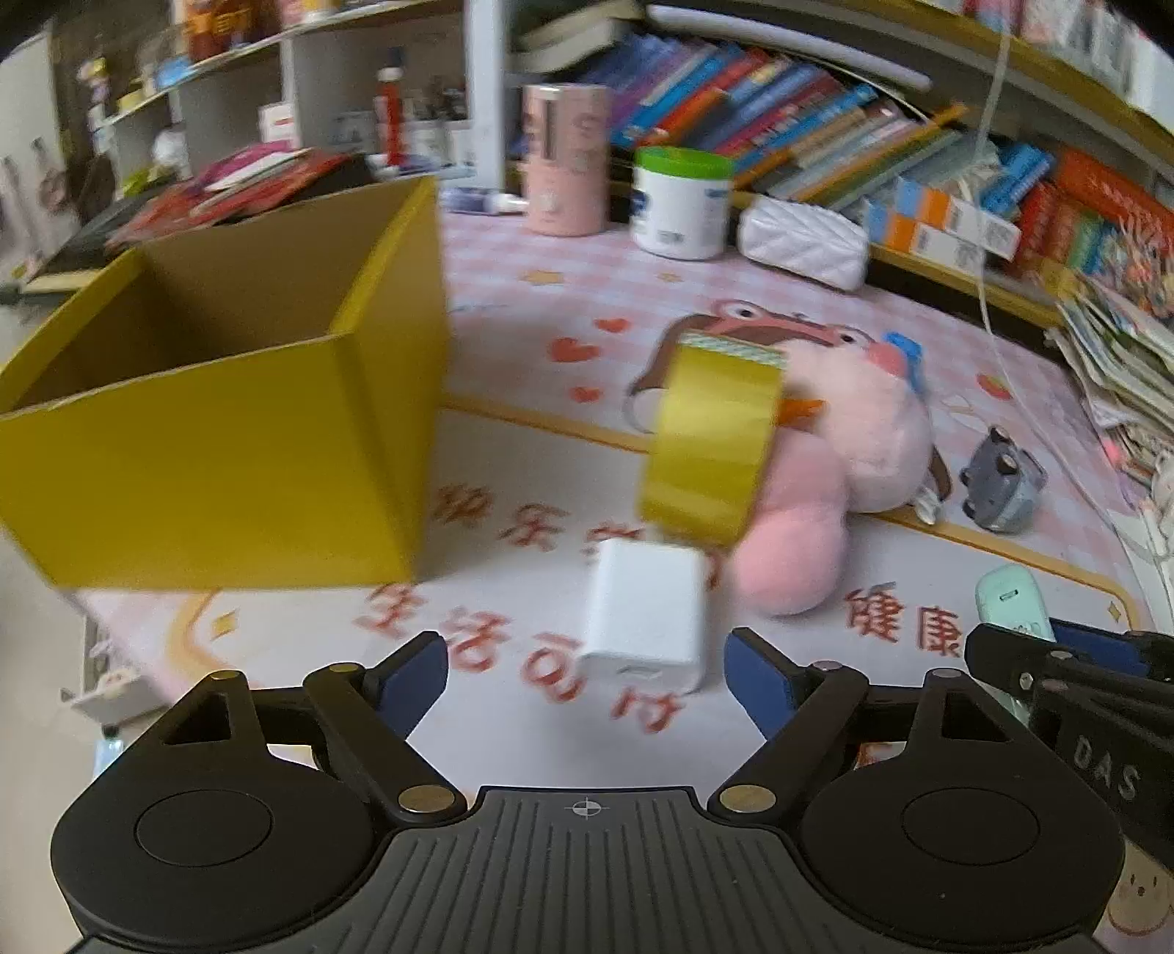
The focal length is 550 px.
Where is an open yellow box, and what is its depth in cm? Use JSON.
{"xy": [221, 412], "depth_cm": 14.3}
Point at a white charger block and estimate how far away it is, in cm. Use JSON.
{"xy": [646, 617], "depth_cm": 19.2}
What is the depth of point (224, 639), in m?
0.199
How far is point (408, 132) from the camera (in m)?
0.720
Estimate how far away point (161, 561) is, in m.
0.187
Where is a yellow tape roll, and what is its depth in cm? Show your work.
Location: (709, 441)
Edges: (657, 427), (766, 452)
Apparent span = √((766 - 657)² + (452 - 427)²) = 112 px
Physical span ≈ 4.1 cm
Distance from the camera = focal length · physical span / apparent span = 550 · 4.1 / 112 = 20.1 cm
